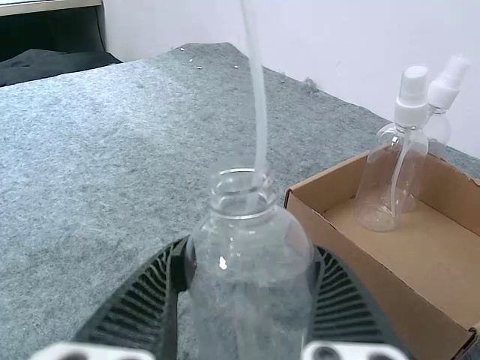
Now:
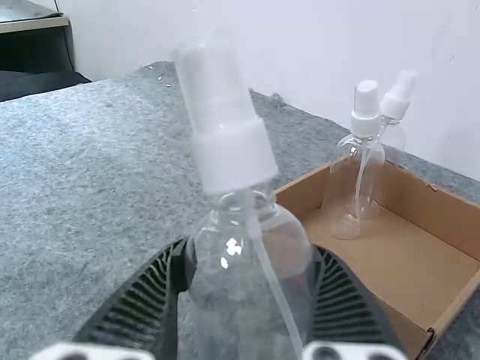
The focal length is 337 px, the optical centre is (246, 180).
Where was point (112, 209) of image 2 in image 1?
[144, 189]
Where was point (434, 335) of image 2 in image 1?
[476, 335]
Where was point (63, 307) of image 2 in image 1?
[97, 282]
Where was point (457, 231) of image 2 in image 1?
out of view
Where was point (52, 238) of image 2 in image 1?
[87, 215]
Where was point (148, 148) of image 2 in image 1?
[180, 130]
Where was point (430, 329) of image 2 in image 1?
[471, 329]
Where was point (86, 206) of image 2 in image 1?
[119, 185]
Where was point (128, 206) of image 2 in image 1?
[160, 187]
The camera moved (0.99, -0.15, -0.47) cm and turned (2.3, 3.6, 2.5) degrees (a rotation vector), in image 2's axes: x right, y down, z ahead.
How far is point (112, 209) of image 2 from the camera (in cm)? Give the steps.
Match in image 1: (144, 189)
Lens distortion: small
Without the rotation = (144, 189) rotated by (-2.3, -3.6, -2.5) degrees = (121, 208)
Disparity in x = 121 - 112 = 9 px, too small to triangulate
Estimated depth ≈ 31.5 cm
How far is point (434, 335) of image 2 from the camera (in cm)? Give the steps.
Match in image 1: (476, 335)
Lens distortion: small
Without the rotation = (476, 335) rotated by (-2.3, -3.6, -2.5) degrees = (457, 335)
Disparity in x = 457 - 434 = 23 px
Pixels from centre = 457 - 246 = 211 px
Depth = (focal length × move right - pixels from centre × move ahead) / disparity = (337 × 0.99 - 211 × (-0.47)) / 23 = (333.63 - (-99.17)) / 23 = 432.8 / 23 = 18.8 cm
